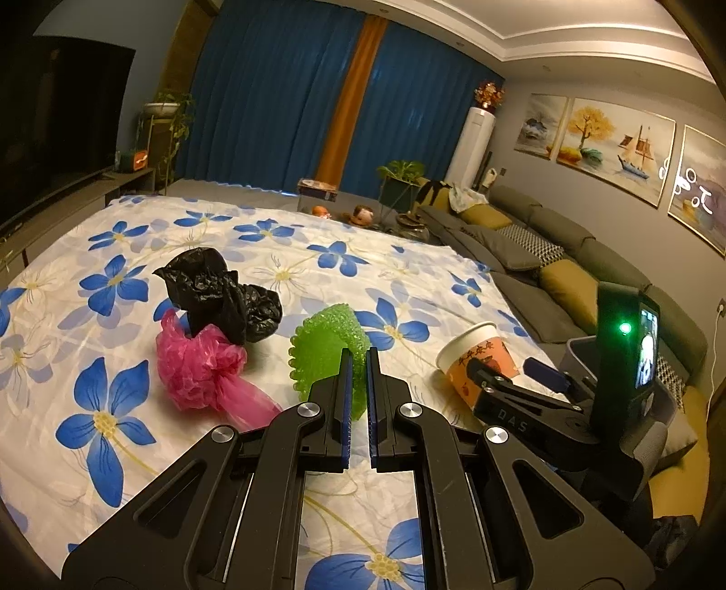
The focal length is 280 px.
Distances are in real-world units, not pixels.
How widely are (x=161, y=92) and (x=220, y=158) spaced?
4.103 ft

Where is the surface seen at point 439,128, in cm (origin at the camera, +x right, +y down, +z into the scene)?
(95.5, -192.8, 282.6)

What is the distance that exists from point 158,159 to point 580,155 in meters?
3.525

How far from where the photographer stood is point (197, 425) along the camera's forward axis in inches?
5.62

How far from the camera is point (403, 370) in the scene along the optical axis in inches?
9.95

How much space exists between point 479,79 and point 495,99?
39.3 centimetres

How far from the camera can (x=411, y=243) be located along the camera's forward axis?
0.586 meters

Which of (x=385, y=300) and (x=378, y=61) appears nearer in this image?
(x=385, y=300)

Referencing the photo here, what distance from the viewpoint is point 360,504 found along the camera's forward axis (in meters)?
0.133

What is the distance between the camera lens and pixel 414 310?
1.159ft

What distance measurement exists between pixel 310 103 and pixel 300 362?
312.1 centimetres

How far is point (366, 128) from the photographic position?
8.916 feet

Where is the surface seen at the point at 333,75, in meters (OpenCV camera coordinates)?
(-0.288, -2.305, 2.320)

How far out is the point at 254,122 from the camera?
7.990ft

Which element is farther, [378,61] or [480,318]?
[378,61]

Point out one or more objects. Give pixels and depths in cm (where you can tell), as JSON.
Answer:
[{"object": "TV", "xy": [55, 127]}, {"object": "crumpled black plastic bag", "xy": [218, 295], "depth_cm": 17.3}, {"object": "green foam net sleeve", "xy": [325, 350]}, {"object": "pink plastic bag", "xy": [204, 368], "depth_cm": 13.8}]

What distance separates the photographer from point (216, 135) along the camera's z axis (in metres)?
2.397

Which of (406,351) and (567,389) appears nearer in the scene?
(567,389)
